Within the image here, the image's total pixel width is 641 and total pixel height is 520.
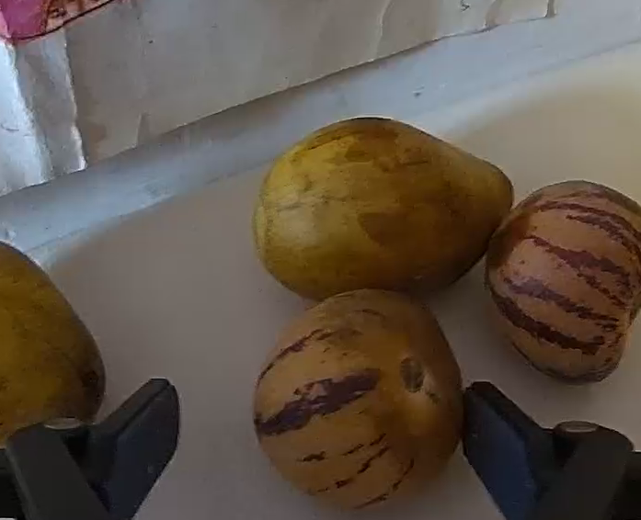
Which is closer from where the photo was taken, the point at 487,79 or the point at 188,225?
the point at 188,225

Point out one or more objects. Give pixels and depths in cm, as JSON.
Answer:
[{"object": "yellow-green fruit", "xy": [375, 207], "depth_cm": 16.1}, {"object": "purple-striped melon", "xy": [357, 400], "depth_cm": 13.5}]

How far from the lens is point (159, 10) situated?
0.539 ft

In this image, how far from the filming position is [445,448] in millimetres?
142

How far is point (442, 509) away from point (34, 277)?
0.373 ft

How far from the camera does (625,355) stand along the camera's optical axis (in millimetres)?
182

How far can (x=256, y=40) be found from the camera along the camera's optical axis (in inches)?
7.33

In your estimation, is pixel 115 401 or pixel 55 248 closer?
pixel 115 401

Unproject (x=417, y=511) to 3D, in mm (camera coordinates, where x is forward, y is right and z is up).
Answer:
(159, 24, -61)

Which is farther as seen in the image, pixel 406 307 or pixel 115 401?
pixel 115 401

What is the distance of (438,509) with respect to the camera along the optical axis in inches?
6.27

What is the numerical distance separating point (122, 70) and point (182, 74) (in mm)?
18

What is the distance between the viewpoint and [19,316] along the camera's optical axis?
146 millimetres

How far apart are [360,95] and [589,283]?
0.348ft

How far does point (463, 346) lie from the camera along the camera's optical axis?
0.187 meters

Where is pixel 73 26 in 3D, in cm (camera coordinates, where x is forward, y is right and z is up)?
(15.6, -6.1, 5.7)

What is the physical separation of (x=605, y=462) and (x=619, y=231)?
0.087 m

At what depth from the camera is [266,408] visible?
0.470 feet
